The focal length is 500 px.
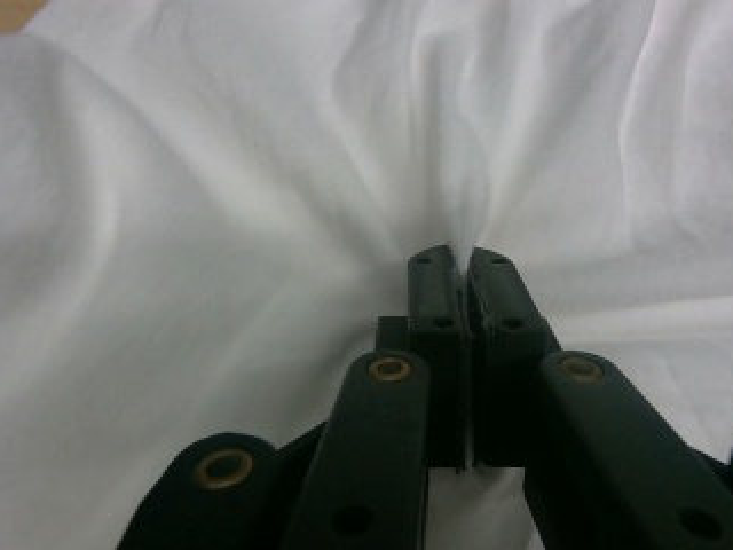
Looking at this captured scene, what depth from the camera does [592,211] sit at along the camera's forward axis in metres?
0.15

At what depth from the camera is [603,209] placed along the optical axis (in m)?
0.15

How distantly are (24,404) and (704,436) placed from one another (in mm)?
162

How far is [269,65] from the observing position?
165 millimetres

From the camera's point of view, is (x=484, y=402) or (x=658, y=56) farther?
(x=658, y=56)

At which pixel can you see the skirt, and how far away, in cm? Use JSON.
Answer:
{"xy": [211, 173], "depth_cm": 15.2}

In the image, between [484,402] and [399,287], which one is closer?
[484,402]

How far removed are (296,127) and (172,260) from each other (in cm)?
5.6

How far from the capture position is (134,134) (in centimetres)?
15.3

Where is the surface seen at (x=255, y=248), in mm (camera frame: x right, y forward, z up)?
(-31, 145, 7)

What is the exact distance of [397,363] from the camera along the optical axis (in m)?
0.08

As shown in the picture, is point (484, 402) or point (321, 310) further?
point (321, 310)

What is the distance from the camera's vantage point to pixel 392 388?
0.231 ft

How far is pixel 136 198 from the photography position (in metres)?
0.14

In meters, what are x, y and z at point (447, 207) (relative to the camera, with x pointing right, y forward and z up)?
(0.025, 0.148, 0.020)

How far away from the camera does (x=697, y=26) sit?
6.62 inches

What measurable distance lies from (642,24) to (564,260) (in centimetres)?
9.6

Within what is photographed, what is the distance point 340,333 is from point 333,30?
0.334 ft
